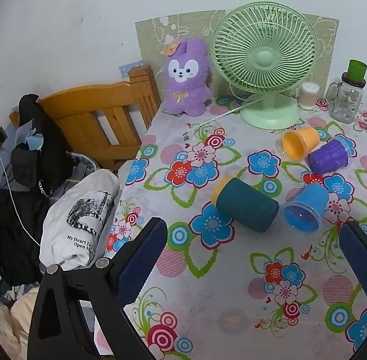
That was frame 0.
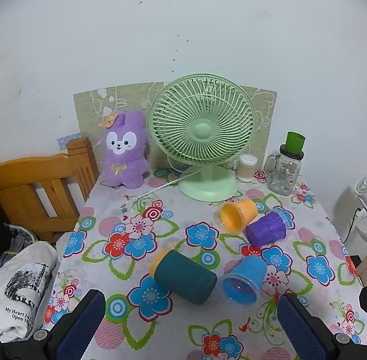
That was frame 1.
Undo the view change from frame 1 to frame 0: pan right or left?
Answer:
right
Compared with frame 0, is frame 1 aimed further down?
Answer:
no
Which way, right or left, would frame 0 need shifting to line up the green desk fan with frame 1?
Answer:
left
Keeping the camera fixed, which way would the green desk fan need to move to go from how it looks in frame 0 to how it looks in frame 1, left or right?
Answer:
left
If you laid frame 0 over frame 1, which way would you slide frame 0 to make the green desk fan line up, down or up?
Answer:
down
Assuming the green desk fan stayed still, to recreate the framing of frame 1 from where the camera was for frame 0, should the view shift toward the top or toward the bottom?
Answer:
toward the top
